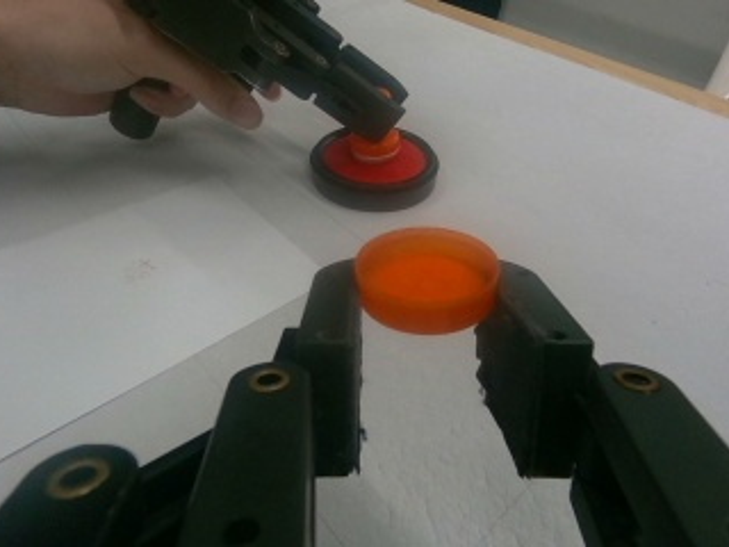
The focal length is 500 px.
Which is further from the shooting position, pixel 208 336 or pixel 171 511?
pixel 208 336

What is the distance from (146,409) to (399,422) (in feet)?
0.278

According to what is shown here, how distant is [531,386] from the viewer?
73 mm

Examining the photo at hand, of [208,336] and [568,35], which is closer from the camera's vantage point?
[208,336]

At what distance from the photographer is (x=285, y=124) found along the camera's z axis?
0.314 m

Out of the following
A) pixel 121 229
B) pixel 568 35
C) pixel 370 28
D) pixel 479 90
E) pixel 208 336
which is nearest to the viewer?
pixel 208 336

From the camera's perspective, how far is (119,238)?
23.0cm

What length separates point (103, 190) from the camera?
0.838 feet

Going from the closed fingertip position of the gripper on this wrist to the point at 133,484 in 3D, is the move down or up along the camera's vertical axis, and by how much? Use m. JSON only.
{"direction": "down", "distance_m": 0.018}

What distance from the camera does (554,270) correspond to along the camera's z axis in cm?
22.4

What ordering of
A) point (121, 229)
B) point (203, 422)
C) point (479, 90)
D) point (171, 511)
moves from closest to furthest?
point (171, 511) < point (203, 422) < point (121, 229) < point (479, 90)

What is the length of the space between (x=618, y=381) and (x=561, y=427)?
0.012 metres

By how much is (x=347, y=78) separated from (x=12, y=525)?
0.217 metres

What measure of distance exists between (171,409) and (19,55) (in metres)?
0.173

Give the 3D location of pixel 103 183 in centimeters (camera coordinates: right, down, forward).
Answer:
(-13.5, -4.7, 26.0)

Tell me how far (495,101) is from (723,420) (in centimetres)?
25.6

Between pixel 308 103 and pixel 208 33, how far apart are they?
0.440ft

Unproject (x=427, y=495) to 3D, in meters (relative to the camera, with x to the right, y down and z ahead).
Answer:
(0.019, 0.067, 0.149)

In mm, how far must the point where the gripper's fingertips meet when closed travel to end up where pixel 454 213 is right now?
150

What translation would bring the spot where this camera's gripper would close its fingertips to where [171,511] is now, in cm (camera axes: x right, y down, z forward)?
(-3.6, 2.4, -4.9)

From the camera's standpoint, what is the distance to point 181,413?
16.6cm

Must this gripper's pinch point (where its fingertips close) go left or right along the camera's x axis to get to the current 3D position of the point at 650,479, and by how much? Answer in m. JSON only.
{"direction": "right", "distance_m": 0.018}

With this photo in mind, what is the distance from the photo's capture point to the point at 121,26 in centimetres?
21.2

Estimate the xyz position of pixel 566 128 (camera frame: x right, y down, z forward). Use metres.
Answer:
(0.135, -0.097, 0.326)

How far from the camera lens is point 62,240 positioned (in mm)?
226

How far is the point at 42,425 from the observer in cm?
16.1

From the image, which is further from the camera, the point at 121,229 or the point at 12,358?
the point at 121,229
